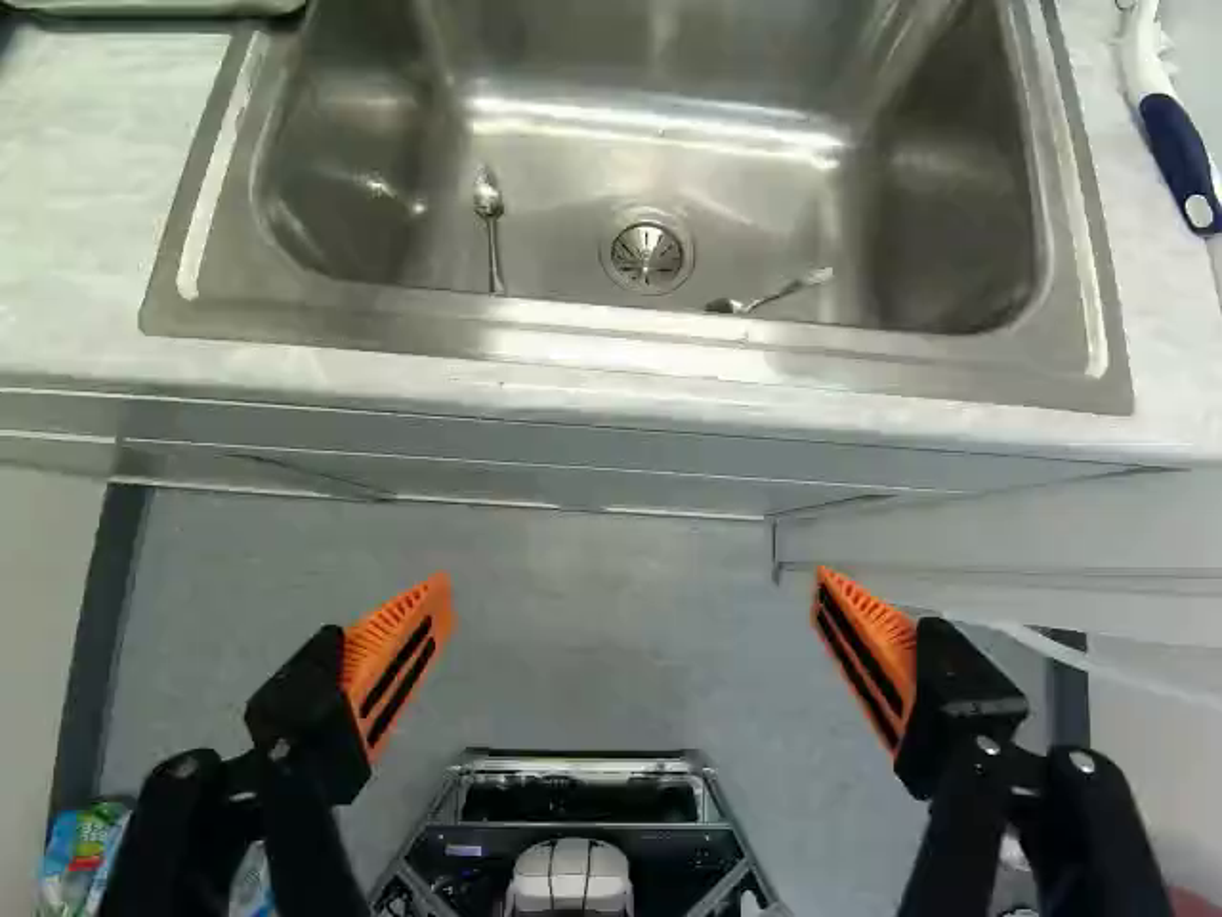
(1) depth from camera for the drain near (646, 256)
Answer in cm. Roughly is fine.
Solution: 54 cm
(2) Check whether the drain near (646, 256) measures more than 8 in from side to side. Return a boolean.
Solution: false
